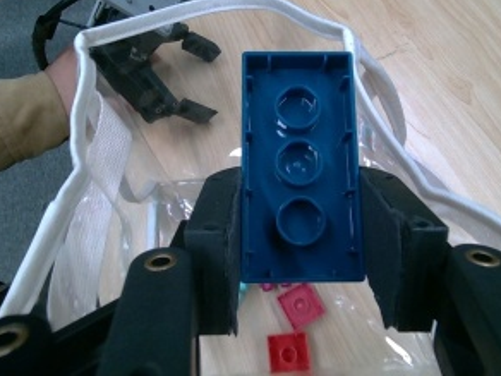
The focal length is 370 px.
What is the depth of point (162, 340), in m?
0.05
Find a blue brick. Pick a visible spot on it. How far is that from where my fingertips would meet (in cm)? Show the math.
Where the fingertips would meet: pixel (298, 191), depth ~ 11.2 cm
Blue brick: pixel (301, 177), depth ~ 10.8 cm
Forward = object depth - fingertip depth = 10.8 - 11.2 = -0.4 cm
Right of the fingertips ~ 0.1 cm
Down from the fingertips ~ -0.4 cm
Distance = sqrt(forward**2 + right**2 + down**2) = sqrt((-0.4)**2 + 0.1**2 + (-0.4)**2) = 0.6 cm
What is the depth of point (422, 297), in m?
0.07
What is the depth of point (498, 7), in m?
0.45
